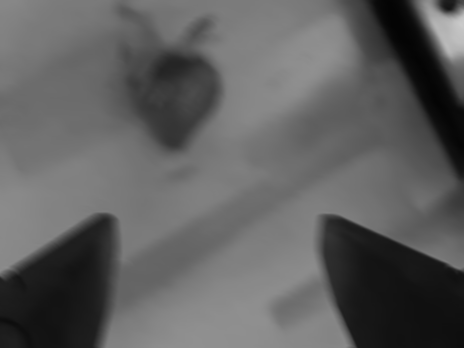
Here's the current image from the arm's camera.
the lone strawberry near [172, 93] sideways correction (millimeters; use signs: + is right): -16
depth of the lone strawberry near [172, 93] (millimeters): 140
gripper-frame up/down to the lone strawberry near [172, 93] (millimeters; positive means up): +27
